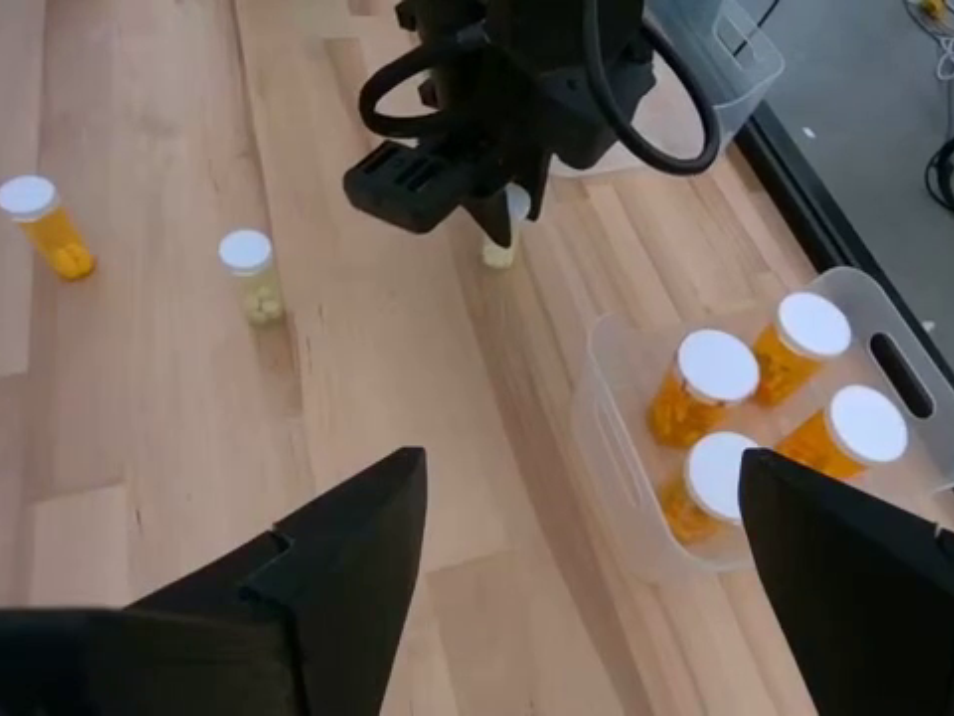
Needed: the hand-frame displacement taking the fingertips to the bottle located at 28,191. I need it in cm. Digits only. Positive means right and up and forward. Answer: -27.8, 2.2, 25.4
If the gripper were to line up with the white cap located at 718,366, would it shift left or right? Answer: right
